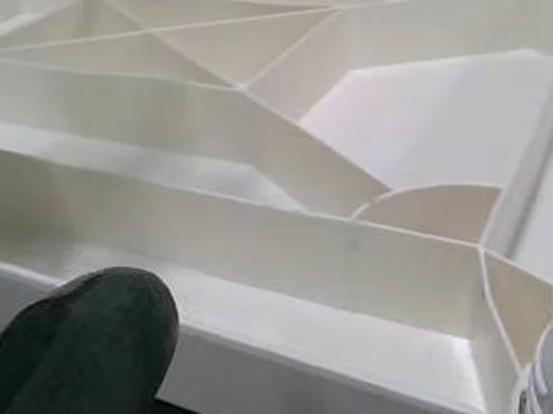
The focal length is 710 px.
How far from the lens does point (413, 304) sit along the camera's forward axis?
0.16m

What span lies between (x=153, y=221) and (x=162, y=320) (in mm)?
97

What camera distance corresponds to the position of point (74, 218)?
0.654 ft

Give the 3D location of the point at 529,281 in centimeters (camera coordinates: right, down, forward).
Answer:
(5.1, 1.5, 14.1)

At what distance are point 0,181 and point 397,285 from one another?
0.12 meters

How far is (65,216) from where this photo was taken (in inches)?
7.91

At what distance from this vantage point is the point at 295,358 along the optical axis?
5.81 inches

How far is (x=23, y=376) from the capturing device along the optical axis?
67 millimetres

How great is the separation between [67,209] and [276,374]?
83 millimetres

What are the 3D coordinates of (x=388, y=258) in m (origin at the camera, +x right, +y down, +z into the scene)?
(0.025, 0.011, 0.157)

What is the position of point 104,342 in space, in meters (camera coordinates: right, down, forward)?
(-0.019, 0.015, 0.078)

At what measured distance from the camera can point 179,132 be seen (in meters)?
0.25

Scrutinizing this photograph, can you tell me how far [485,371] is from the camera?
142 millimetres

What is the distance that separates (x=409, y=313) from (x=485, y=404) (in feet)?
0.10

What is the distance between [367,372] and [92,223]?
92mm

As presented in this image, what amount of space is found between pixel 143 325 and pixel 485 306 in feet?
0.28

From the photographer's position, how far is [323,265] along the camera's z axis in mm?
167

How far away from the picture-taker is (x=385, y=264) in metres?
0.16
